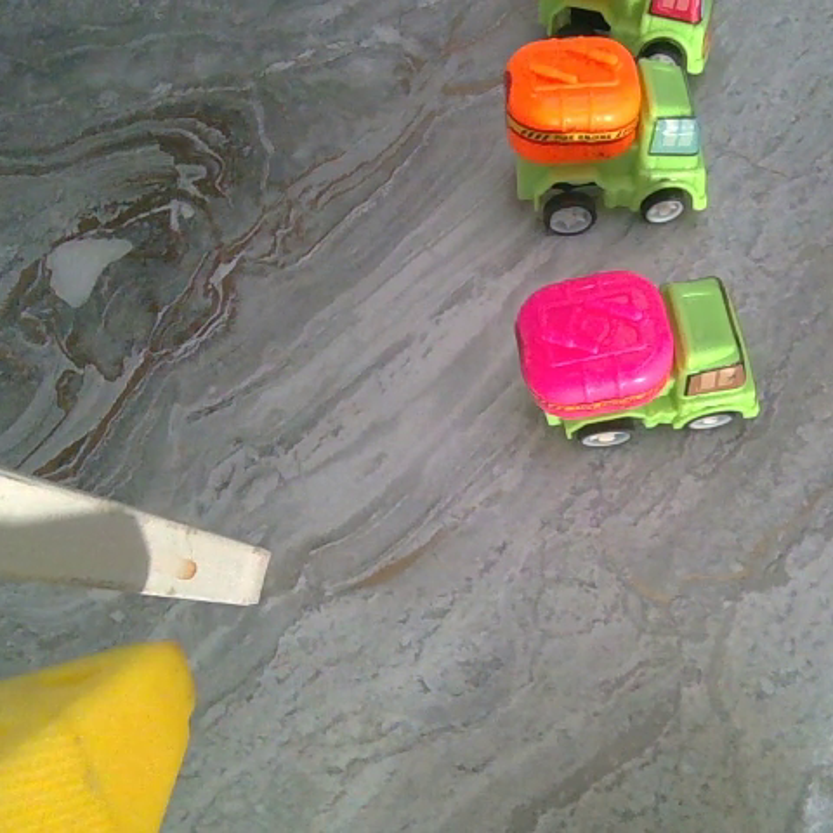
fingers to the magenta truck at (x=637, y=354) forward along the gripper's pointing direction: 5.0 cm
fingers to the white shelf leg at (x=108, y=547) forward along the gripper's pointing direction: 0.6 cm
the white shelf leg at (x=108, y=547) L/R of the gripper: left
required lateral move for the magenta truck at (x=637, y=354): right
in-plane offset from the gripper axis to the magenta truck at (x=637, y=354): right 2.1 cm; up 2.8 cm
